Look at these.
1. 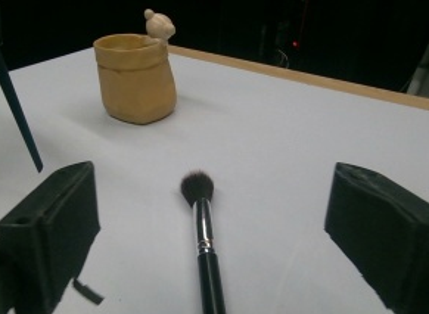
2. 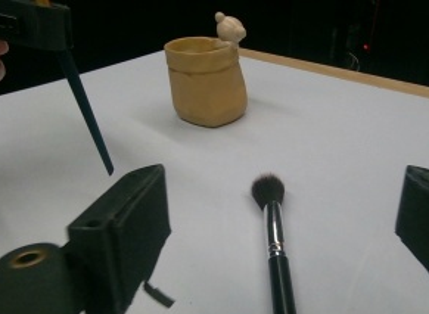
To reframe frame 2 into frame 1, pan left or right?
right
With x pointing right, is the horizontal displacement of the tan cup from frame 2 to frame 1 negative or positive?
negative
